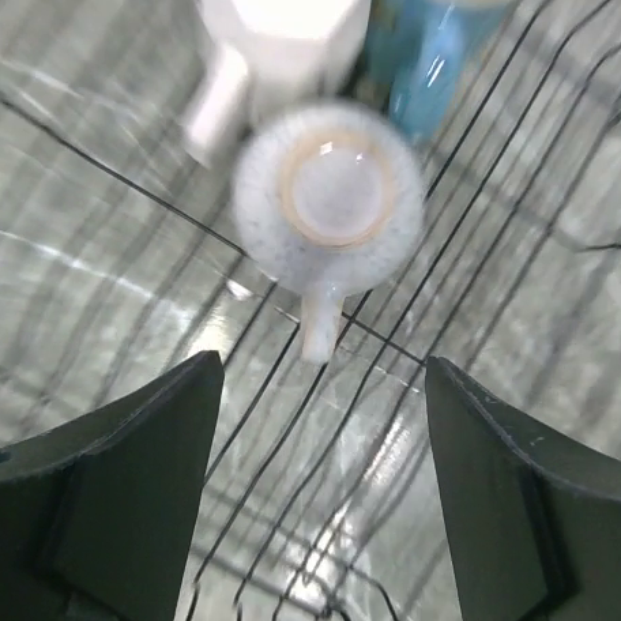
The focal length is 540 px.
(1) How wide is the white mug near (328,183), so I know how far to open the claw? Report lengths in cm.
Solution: 8.9 centimeters
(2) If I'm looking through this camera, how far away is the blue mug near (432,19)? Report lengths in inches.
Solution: 9.2 inches
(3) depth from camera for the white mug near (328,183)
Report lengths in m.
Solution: 0.239 meters
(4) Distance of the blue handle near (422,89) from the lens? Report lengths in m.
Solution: 0.243 meters
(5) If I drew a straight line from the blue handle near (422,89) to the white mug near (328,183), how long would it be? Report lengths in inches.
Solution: 2.4 inches
